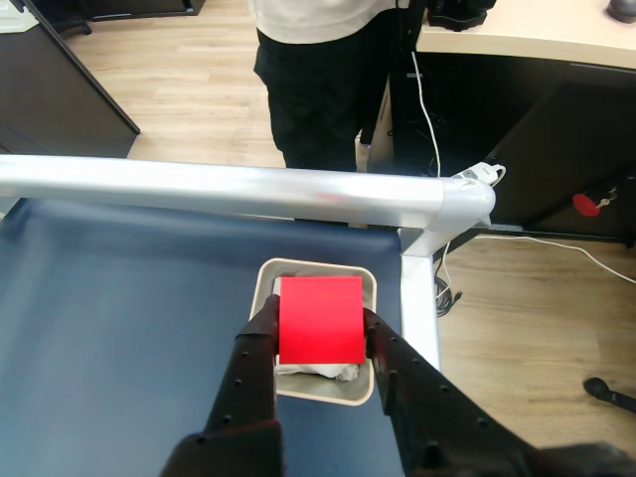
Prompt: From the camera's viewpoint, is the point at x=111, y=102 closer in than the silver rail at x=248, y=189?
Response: nope

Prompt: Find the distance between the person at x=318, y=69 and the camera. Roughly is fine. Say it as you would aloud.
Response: forty-six centimetres

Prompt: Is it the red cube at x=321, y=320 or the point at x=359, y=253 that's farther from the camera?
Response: the point at x=359, y=253

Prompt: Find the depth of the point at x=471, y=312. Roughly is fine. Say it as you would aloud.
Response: ninety-two centimetres

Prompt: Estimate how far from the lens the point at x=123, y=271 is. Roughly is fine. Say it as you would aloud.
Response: twenty-five centimetres

